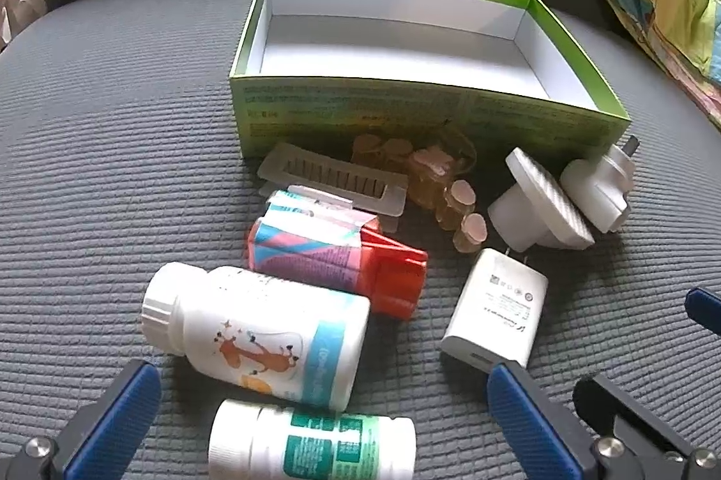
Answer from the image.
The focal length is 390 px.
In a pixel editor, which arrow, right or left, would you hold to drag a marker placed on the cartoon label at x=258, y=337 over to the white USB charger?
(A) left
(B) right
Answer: (B)
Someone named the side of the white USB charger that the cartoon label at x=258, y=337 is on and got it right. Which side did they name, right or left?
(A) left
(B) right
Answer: (A)
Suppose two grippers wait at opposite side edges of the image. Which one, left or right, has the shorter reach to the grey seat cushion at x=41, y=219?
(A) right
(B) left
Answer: (B)
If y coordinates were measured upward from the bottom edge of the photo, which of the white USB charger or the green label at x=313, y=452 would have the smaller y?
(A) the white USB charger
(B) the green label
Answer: (B)
